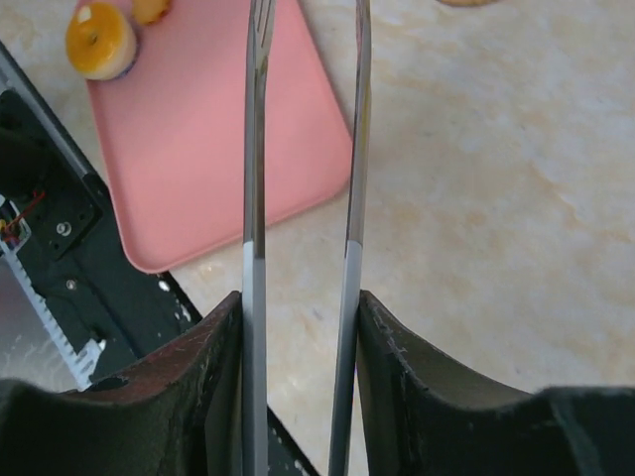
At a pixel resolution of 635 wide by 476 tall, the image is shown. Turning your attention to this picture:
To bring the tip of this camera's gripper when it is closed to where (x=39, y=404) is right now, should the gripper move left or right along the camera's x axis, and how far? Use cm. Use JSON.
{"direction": "left", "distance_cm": 1.8}

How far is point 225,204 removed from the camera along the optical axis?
361 millimetres

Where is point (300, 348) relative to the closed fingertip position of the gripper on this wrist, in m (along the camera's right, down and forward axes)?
(-0.009, 0.064, 0.181)

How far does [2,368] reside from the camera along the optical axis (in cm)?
41.5

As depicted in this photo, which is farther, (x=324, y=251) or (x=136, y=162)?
(x=136, y=162)

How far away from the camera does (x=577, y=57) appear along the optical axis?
292mm

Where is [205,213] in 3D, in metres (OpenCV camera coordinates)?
(-0.095, -0.021, 0.366)

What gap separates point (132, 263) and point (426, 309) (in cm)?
24.8

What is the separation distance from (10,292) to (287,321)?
300 mm

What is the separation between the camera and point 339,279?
0.326 m

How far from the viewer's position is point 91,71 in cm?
39.2

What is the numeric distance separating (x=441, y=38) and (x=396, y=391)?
1.033 feet

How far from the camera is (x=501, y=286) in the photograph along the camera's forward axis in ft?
0.952

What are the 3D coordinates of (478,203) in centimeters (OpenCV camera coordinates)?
(11.3, -2.4, 30.2)

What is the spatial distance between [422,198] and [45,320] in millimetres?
367

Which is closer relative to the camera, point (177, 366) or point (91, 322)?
point (177, 366)

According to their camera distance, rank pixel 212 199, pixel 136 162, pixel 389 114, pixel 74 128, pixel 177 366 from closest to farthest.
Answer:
pixel 177 366 < pixel 389 114 < pixel 212 199 < pixel 136 162 < pixel 74 128

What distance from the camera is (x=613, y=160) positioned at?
27.8 centimetres

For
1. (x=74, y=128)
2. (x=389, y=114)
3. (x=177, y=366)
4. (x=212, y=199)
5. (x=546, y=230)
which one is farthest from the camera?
(x=74, y=128)

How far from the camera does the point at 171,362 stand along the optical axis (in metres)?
0.085

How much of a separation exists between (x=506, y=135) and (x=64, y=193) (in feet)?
1.295

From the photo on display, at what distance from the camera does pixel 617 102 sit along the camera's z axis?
11.07 inches

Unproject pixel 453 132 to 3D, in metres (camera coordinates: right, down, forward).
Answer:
(0.099, -0.077, 0.313)

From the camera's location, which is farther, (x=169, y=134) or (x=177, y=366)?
(x=169, y=134)

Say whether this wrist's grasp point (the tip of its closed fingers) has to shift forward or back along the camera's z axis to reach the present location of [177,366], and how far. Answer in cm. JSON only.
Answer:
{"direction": "back", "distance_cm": 6.6}

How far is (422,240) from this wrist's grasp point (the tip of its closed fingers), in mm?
182

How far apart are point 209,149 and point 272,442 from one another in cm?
24.6
